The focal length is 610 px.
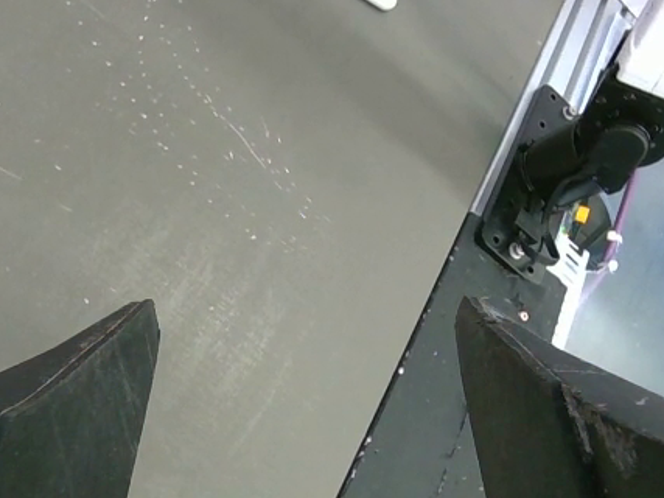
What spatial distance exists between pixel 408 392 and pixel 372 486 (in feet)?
0.219

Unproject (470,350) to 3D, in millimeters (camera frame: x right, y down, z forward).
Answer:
(30, 23, 137)

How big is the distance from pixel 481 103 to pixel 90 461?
500 millimetres

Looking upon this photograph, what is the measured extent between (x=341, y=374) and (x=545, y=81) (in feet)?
1.229

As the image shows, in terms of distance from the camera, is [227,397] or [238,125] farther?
[238,125]

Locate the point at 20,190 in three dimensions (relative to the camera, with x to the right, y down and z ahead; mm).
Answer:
(-172, -32, 325)

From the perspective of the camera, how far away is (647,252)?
0.608 metres

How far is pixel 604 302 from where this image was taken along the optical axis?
1.821 ft

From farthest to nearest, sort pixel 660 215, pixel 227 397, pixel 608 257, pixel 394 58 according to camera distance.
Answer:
1. pixel 660 215
2. pixel 608 257
3. pixel 394 58
4. pixel 227 397

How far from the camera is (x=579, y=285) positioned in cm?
54.2

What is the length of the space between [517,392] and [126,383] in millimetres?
76

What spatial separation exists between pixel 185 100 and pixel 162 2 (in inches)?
2.85

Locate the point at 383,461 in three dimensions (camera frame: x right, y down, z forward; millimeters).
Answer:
(33, 137, 398)

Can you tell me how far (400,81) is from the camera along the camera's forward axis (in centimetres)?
49.7

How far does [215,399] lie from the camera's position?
353 mm

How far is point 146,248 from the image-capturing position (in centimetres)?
35.4

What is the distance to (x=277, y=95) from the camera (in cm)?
43.0

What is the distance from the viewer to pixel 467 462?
1.400 ft

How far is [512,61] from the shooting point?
22.88 inches

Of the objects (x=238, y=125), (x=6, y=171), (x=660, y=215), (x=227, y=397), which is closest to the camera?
(x=6, y=171)

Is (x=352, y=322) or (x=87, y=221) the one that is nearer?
(x=87, y=221)

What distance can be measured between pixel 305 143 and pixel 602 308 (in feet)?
1.024

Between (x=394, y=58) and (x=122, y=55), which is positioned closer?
(x=122, y=55)
